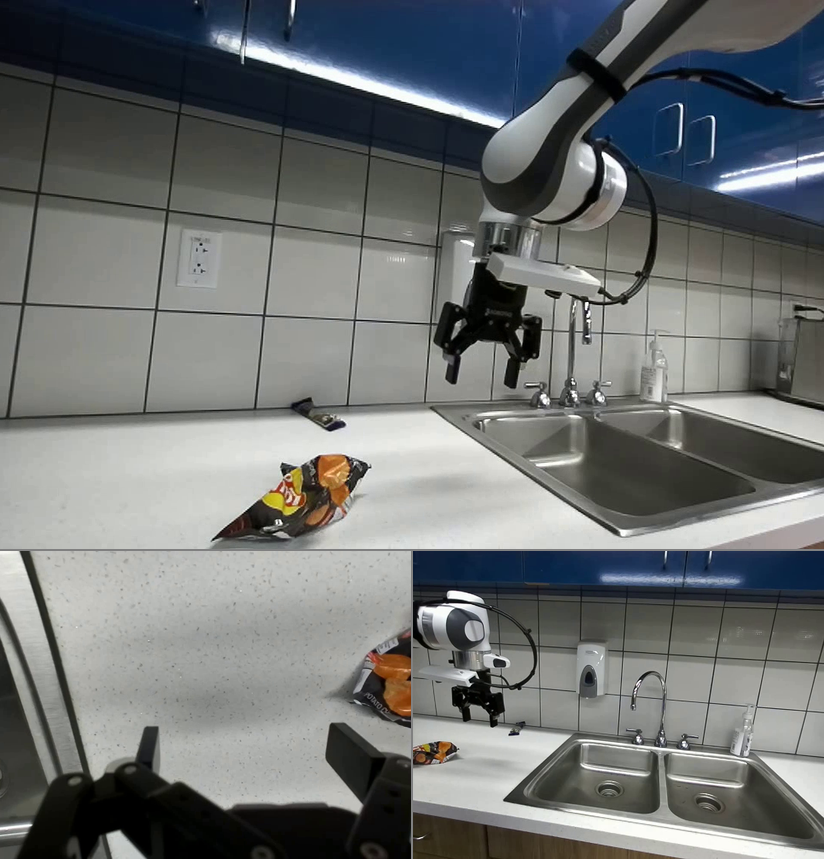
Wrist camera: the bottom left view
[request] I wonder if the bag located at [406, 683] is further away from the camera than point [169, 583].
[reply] Yes
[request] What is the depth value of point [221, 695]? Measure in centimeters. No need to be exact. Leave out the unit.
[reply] 33
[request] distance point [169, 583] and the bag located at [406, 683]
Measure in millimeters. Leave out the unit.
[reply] 243
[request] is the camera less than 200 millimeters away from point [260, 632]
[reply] No
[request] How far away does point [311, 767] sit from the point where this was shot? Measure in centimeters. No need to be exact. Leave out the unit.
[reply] 39
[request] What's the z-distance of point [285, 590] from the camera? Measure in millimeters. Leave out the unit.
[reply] 290
